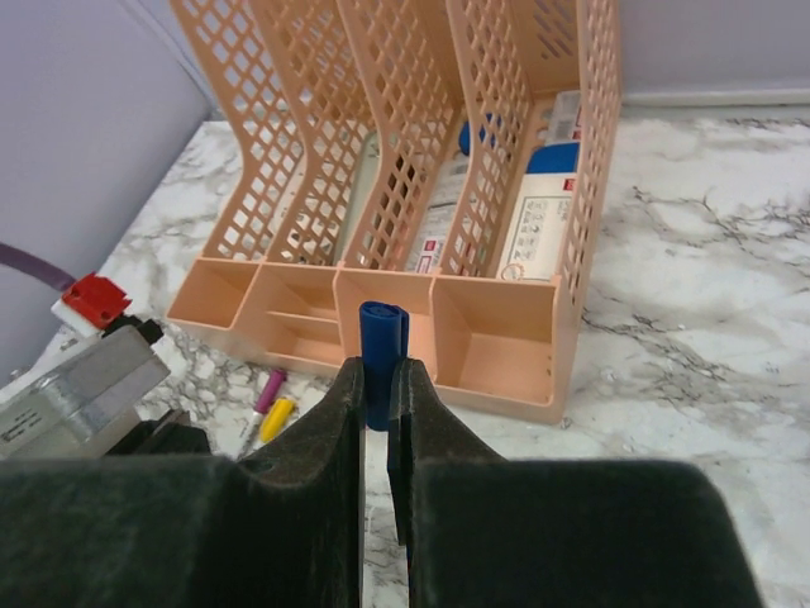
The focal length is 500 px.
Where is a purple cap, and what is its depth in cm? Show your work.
Position in the image: (266, 402)
Edges: (259, 413), (281, 370)
Apparent size = sqrt((281 - 259)^2 + (413 - 370)^2) = 48 px
Physical size ≈ 4.2 cm
Depth = focal length * physical size / apparent size = 500 * 4.2 / 48 = 43.8 cm
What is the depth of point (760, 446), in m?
0.29
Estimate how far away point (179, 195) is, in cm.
69.1
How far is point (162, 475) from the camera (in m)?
0.03
